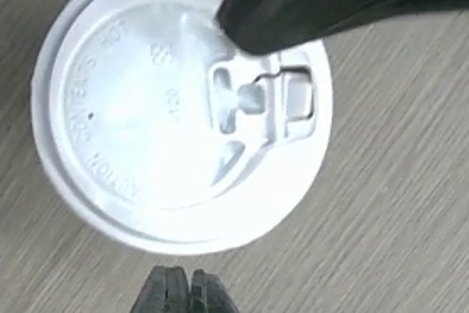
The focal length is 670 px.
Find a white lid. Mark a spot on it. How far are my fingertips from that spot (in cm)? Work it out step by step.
Where the fingertips would meet: pixel (186, 283), depth: about 14.9 cm
White lid: pixel (183, 142), depth: about 19.2 cm
Ahead = object depth - fingertip depth = 19.2 - 14.9 = 4.3 cm
Right of the fingertips: about -0.2 cm
Down from the fingertips: about -3.5 cm
Distance = sqrt(ahead^2 + right^2 + down^2) = sqrt(4.3^2 + (-0.2)^2 + (-3.5)^2) = 5.5 cm
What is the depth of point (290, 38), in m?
0.120
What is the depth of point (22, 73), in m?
0.280
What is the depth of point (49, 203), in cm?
29.0
